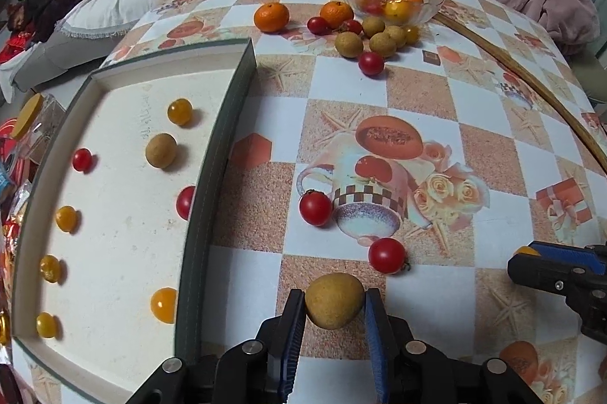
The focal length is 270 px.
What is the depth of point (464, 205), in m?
0.18
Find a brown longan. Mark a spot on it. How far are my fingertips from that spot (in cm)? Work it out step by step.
Where the fingertips would meet: pixel (334, 297), depth ~ 13.1 cm
Brown longan: pixel (334, 305), depth ~ 10.6 cm
Ahead = object depth - fingertip depth = 10.6 - 13.1 = -2.5 cm
Right of the fingertips ~ 0.0 cm
Down from the fingertips ~ -0.3 cm
Distance = sqrt(ahead**2 + right**2 + down**2) = sqrt((-2.5)**2 + 0.0**2 + (-0.3)**2) = 2.5 cm
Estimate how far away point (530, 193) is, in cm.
19.3
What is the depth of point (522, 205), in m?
0.19
